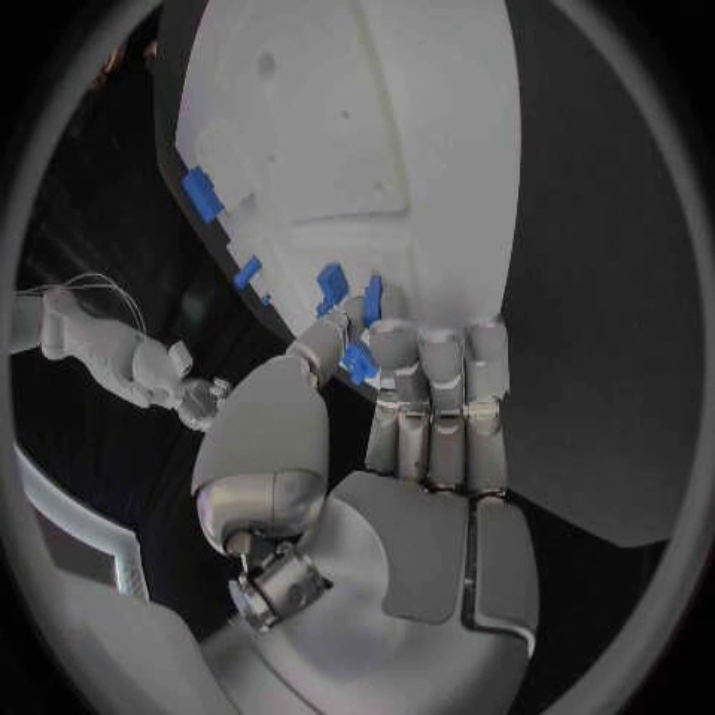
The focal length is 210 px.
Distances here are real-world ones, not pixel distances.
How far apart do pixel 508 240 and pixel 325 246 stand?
12.5cm

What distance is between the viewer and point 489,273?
93 mm

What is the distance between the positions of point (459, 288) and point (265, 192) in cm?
17.1

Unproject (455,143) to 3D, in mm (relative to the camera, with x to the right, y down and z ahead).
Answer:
(38, -71, 61)

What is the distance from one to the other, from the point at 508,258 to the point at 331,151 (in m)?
0.102

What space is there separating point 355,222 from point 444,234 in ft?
0.193

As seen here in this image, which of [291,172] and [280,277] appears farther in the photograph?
[280,277]

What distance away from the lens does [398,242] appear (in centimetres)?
11.4

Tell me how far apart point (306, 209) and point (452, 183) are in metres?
0.102

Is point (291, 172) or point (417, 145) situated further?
point (291, 172)

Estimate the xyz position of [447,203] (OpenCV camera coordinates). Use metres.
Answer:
(0.040, -0.059, 0.082)

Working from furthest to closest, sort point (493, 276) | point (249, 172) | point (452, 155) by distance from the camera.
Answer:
1. point (249, 172)
2. point (493, 276)
3. point (452, 155)

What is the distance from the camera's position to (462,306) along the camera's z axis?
11.9cm

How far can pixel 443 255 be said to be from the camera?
10.4 centimetres

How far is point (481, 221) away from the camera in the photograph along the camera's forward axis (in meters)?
0.077

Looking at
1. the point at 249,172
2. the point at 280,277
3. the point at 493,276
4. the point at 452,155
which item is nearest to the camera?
the point at 452,155

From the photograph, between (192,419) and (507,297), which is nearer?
(507,297)

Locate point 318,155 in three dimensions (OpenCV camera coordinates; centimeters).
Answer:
(-2.6, -9.4, 9.4)

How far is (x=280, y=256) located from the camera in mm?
215

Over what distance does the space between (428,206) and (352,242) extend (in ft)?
0.192

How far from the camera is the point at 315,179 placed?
0.108m

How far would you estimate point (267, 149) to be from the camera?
109mm

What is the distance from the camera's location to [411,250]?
0.373ft
